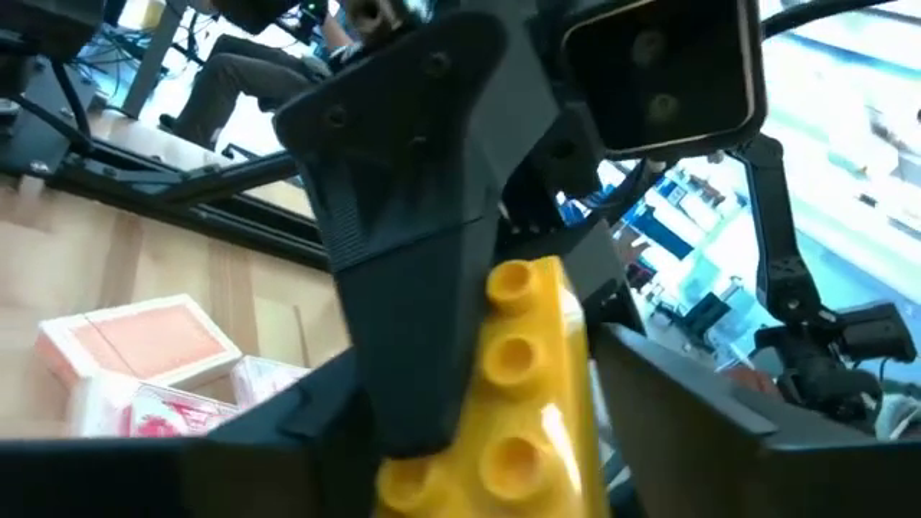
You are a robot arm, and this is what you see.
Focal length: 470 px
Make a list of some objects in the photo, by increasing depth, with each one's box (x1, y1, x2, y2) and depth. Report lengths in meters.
- pink white box: [71, 373, 237, 437]; 0.219 m
- pink white box: [232, 355, 309, 409]; 0.291 m
- pink white box: [36, 295, 242, 390]; 0.295 m

